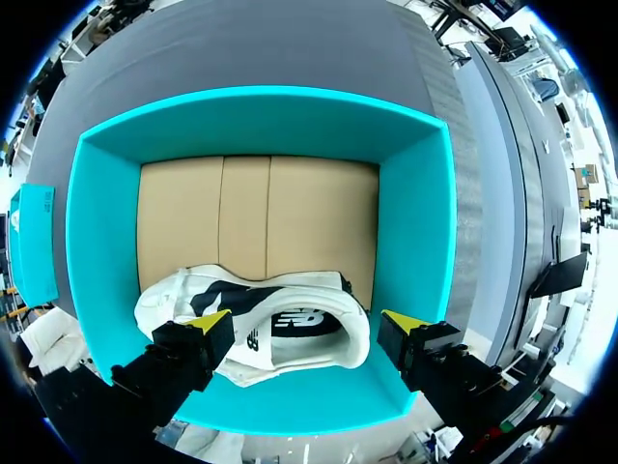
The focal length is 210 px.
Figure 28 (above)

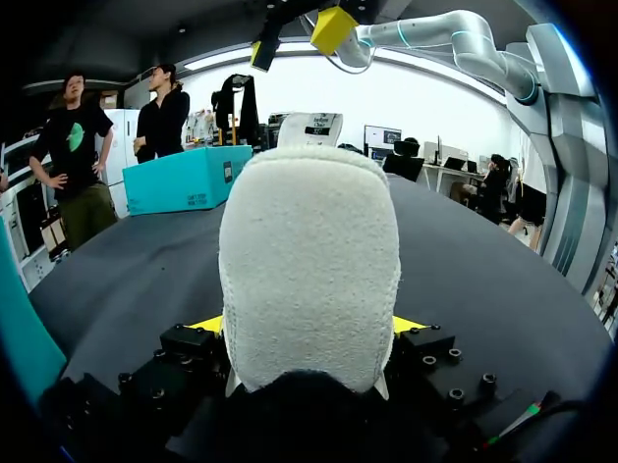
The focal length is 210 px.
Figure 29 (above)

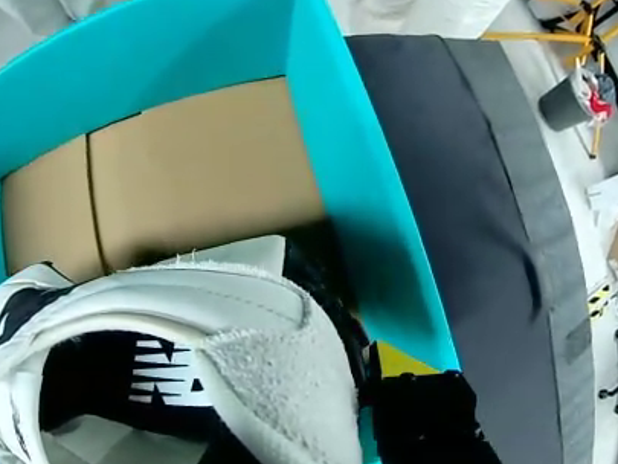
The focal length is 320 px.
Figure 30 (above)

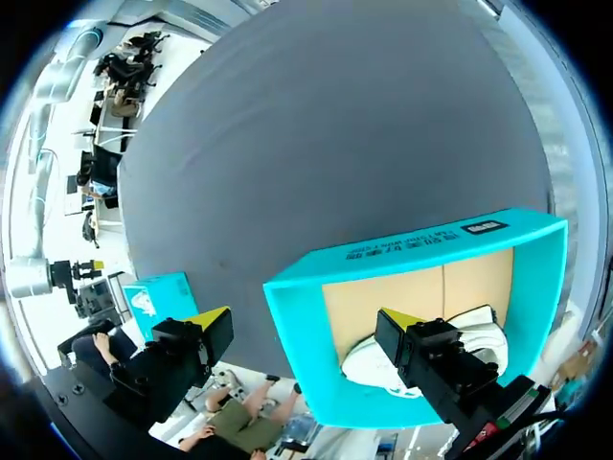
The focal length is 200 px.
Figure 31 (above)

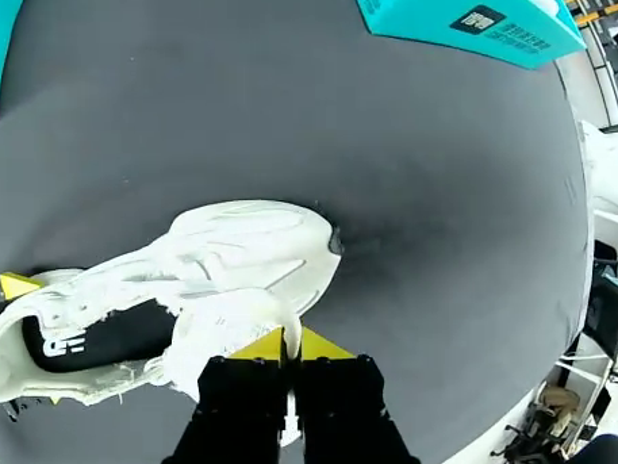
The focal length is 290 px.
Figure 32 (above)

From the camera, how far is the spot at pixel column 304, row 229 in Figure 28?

9.9 inches

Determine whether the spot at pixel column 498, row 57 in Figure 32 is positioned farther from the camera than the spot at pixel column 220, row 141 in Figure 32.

yes

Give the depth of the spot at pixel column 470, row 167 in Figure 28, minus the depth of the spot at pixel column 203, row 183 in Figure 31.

-5.2 inches

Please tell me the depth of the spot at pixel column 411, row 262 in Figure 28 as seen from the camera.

7.3 inches

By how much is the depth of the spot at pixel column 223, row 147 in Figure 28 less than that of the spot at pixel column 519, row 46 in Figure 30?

42.0 inches

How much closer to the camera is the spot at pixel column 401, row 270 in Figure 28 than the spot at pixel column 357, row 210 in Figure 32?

1.7 inches

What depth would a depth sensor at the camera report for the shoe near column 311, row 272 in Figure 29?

2.0 inches

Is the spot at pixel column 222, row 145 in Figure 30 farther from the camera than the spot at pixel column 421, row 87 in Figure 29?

no

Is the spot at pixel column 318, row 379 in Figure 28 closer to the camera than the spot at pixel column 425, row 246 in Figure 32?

yes

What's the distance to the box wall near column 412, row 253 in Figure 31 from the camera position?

7.0 inches

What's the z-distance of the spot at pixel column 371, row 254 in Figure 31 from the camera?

8.7 inches

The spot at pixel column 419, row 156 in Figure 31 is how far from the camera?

9.7 inches

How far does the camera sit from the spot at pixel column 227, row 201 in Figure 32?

8.4 inches

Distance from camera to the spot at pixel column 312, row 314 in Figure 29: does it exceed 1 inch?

yes

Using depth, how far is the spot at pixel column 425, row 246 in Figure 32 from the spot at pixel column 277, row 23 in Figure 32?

10.3 inches

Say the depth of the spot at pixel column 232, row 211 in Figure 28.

9.6 inches

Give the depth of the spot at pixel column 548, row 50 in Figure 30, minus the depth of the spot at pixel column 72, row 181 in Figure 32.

44.8 inches

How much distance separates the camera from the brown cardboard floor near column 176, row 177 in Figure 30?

10.3 inches

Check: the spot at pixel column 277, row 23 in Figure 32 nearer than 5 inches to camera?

no

